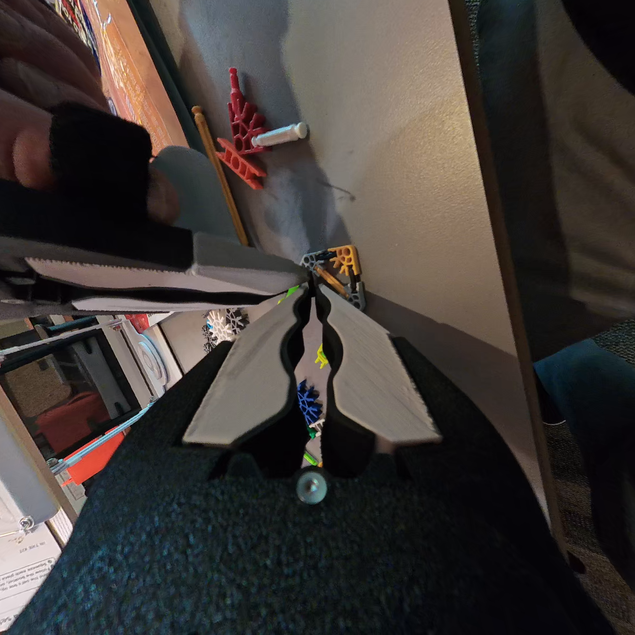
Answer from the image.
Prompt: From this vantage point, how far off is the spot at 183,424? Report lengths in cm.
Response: Looks like 6.7cm.

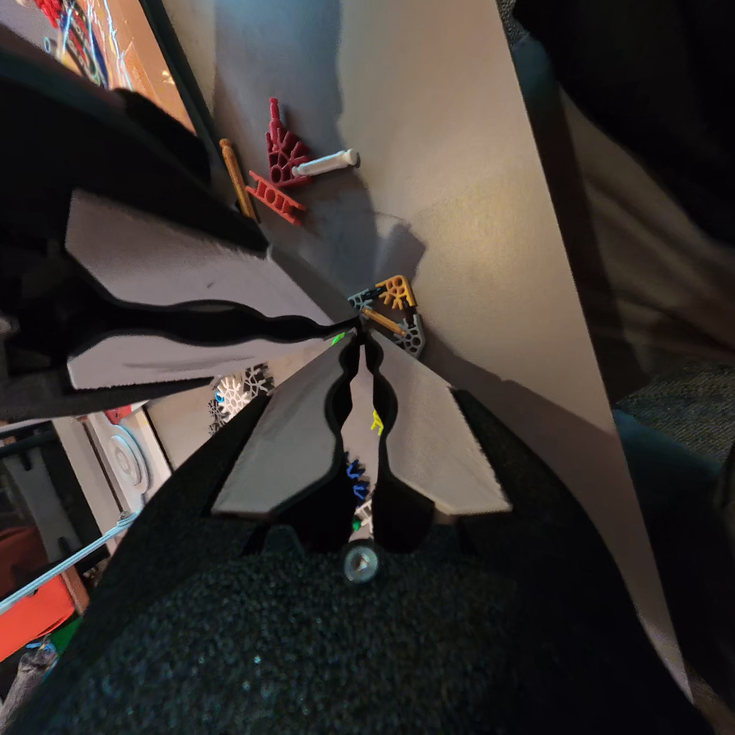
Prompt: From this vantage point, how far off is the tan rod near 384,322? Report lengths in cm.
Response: Looks like 14.3cm.

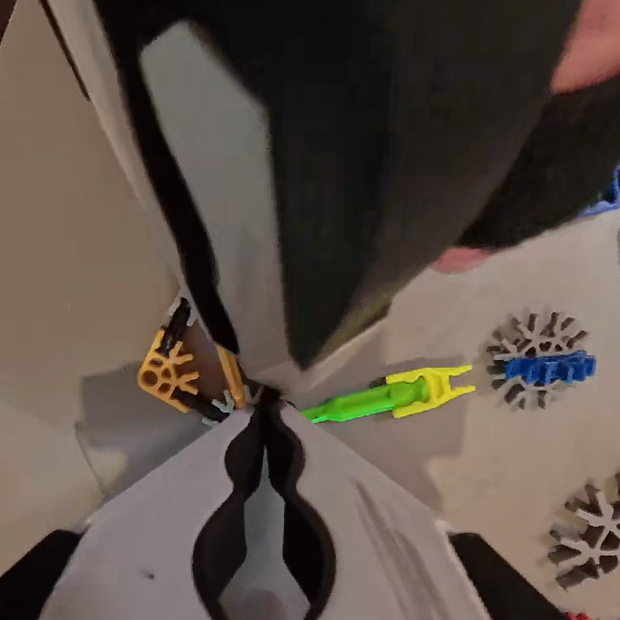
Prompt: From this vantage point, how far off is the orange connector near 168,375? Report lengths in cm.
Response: Looks like 15.2cm.

